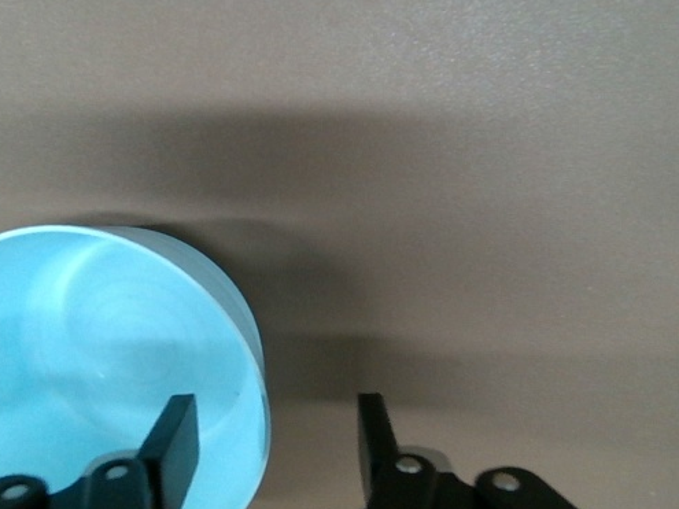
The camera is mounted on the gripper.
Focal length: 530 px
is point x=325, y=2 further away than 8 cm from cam yes
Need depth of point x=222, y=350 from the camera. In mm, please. approximately 207 mm
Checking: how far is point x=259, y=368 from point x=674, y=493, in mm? approximately 172 mm
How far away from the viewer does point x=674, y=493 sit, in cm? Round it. approximately 22 cm
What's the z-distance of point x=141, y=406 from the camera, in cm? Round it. approximately 22 cm
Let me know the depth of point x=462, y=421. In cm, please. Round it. approximately 21 cm
